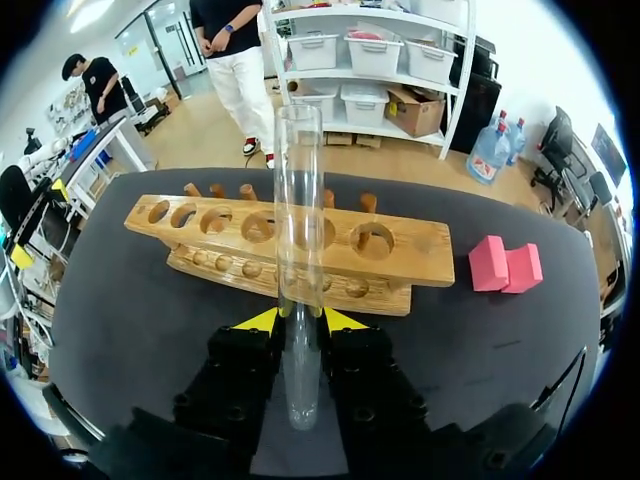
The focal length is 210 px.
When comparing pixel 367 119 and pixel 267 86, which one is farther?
pixel 267 86

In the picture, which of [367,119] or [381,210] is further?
[367,119]

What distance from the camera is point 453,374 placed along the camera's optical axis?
11.7 cm

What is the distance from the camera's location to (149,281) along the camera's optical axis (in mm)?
195

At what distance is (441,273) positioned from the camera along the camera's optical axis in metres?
0.085

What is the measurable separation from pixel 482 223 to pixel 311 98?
4.317ft

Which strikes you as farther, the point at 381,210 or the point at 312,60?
the point at 312,60

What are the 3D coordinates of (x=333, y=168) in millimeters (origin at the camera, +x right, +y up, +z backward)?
(166, 421, -1319)

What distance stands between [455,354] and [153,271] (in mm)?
327

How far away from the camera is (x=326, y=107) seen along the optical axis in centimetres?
122.5

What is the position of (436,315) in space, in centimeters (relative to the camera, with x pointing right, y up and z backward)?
(11.2, -7.1, -14.9)

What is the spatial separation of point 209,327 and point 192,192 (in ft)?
0.401

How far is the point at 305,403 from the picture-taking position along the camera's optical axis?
0.289 feet

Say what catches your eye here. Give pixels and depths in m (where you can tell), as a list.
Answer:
- glass test tube [298, 251]
- pink block [502, 266]
- wooden test tube rack [400, 264]: 0.091 m

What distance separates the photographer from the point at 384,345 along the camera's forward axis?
6.9 centimetres

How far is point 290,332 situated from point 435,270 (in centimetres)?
7.5

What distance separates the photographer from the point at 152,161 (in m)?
1.754

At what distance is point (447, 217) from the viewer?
197 mm
